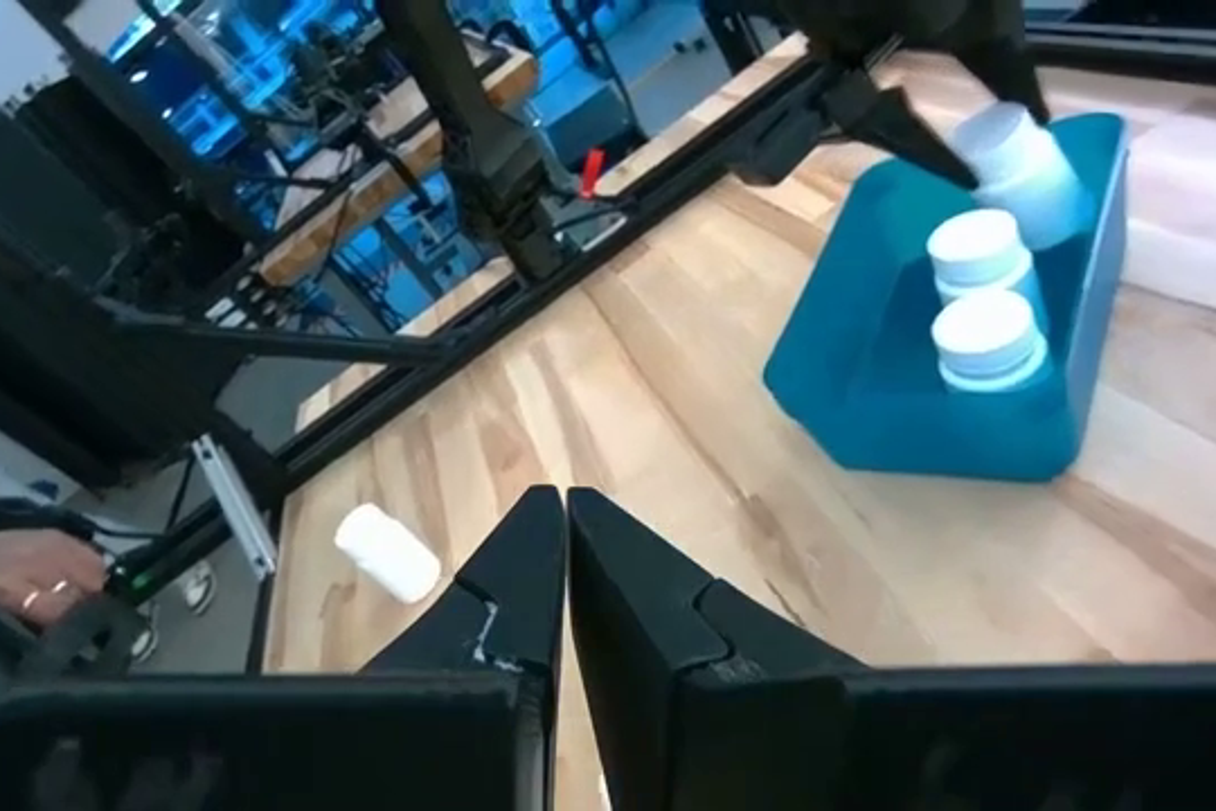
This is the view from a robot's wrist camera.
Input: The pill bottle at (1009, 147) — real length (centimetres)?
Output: Around 7.3 centimetres.
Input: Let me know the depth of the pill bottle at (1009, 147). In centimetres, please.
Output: Around 33.7 centimetres.
